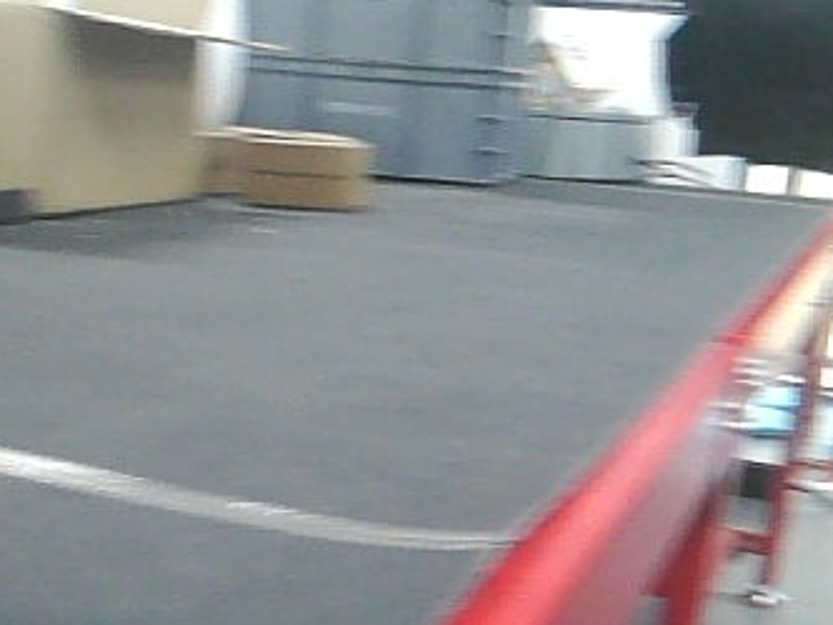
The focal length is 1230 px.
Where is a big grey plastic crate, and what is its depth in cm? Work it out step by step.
Location: (434, 123)
Edge pixels: (243, 110), (520, 130)
Span in the image = √((520 - 243)² + (130 - 110)²) = 278 px
Real span ≈ 55.7 cm
Distance from the camera = focal length × real span / span in the image = 1230 × 55.7 / 278 = 246.4 cm
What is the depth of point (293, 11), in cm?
241.9
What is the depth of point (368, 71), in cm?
243.1
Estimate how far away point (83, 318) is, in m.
1.005
